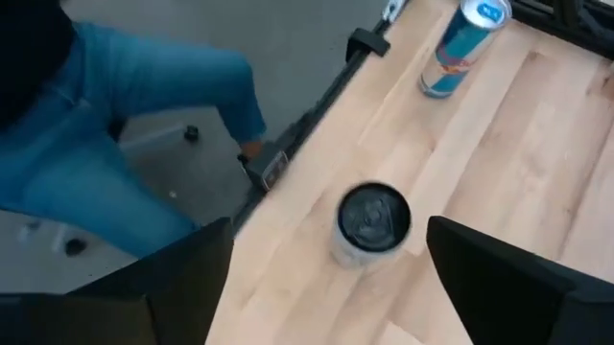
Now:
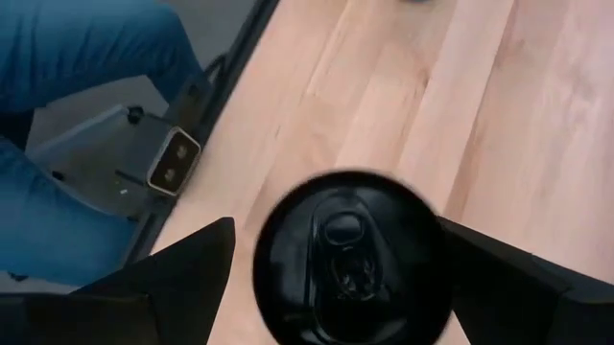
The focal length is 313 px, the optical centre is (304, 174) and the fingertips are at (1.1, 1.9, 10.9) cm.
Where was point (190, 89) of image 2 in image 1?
[290, 129]
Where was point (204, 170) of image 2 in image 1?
[285, 180]
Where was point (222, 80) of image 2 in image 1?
[303, 127]
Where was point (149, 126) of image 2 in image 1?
[268, 147]
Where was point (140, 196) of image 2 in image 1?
[247, 187]
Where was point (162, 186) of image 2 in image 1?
[267, 183]
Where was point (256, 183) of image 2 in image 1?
[316, 193]
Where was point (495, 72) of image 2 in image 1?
[478, 150]
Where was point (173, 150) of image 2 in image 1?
[278, 163]
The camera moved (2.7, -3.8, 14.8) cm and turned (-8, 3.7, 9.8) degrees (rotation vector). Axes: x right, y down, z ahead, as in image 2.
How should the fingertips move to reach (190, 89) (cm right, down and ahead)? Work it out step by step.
In image 1: (290, 129)
Lens distortion: small
With the camera's turn undone = (290, 129) rotated by (8, -3.7, -9.8) degrees = (257, 88)
Shift in x = 257 - 190 = 67 px
Pixels from centre = 257 - 304 = -47 px
Depth = (focal length × move right - pixels from centre × move ahead) / shift = (313 × 2.7 - (-47) × 14.8) / 67 = (845.1 - (-695.6)) / 67 = 1540.7 / 67 = 23.0 cm
Right of the camera = (x - centre x) × depth / focal length = (190 - 304) × 23.0 / 313 = -8.4 cm
Down from the camera = (y - centre y) × depth / focal length = (89 - 174) × 23.0 / 313 = -6.2 cm
From the fingertips = (right, down, depth) - fingertips = (-8.4, -6.2, 23.0) - (1.1, 1.9, 10.9) = (-9.5, -8.1, 12.1) cm
Is that point where the fingertips would close? no
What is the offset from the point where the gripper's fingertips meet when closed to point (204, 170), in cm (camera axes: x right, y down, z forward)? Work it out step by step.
In image 1: (285, 180)
Lens distortion: small
With the camera's turn undone = (285, 180) rotated by (8, -3.7, -9.8) degrees = (262, 141)
Shift in x = 262 - 204 = 58 px
Pixels from centre = 262 - 304 = -42 px
Depth = (focal length × move right - pixels from centre × move ahead) / shift = (313 × 2.7 - (-42) × 14.8) / 58 = (845.1 - (-621.6)) / 58 = 1466.7 / 58 = 25.3 cm
Right of the camera = (x - centre x) × depth / focal length = (204 - 304) × 25.3 / 313 = -8.1 cm
Down from the camera = (y - centre y) × depth / focal length = (170 - 174) × 25.3 / 313 = -0.3 cm
From the fingertips = (right, down, depth) - fingertips = (-8.1, -0.3, 25.3) - (1.1, 1.9, 10.9) = (-9.2, -2.2, 14.4) cm
Is that point where the fingertips would close? no
